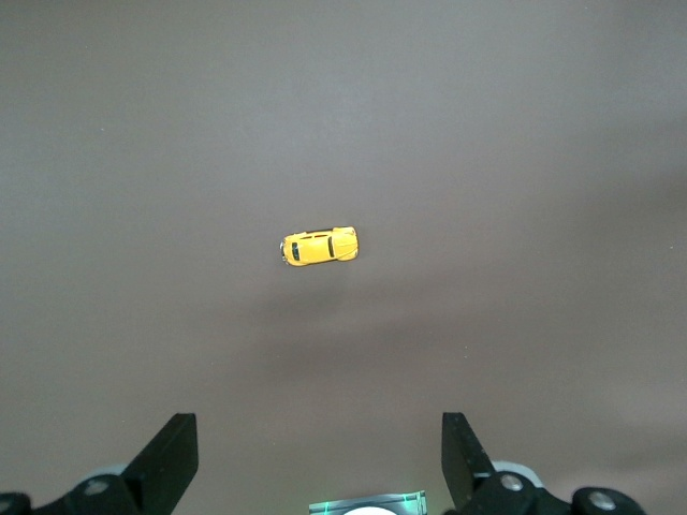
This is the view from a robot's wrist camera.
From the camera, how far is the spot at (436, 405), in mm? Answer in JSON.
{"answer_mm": 660}
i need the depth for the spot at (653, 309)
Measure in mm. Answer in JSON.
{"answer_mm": 636}
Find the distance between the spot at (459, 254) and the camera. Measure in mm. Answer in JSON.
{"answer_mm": 616}
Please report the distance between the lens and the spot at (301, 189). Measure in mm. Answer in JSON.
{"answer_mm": 595}
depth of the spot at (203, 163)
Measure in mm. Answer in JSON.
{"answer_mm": 586}
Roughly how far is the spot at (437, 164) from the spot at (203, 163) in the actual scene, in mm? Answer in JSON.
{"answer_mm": 331}
